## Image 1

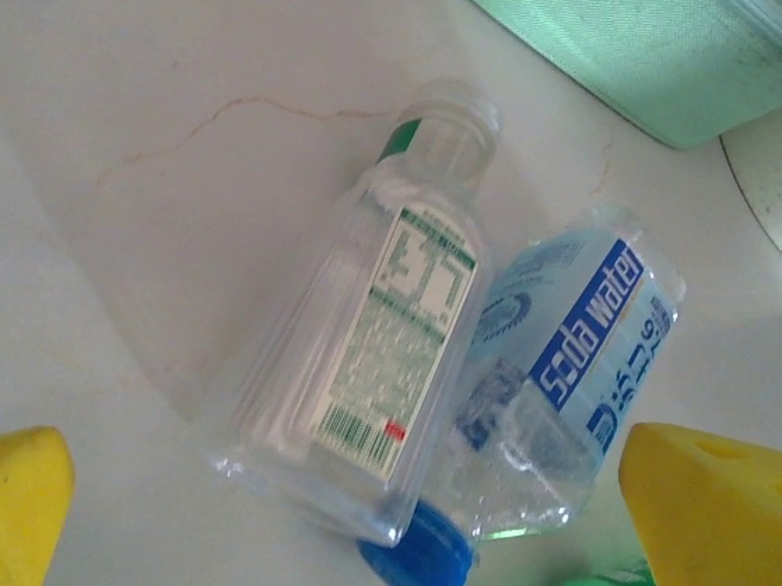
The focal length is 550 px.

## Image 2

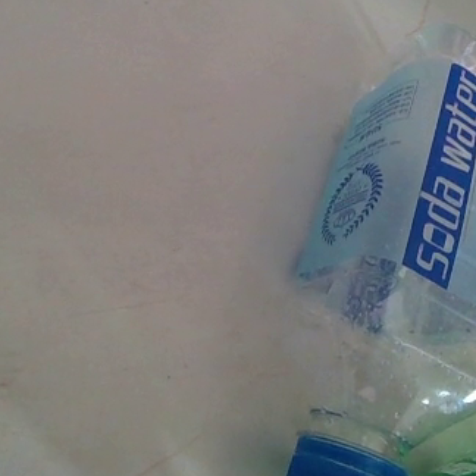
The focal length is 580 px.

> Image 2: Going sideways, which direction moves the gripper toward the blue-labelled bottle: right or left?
Right.
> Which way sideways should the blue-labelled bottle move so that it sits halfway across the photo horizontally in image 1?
Left.
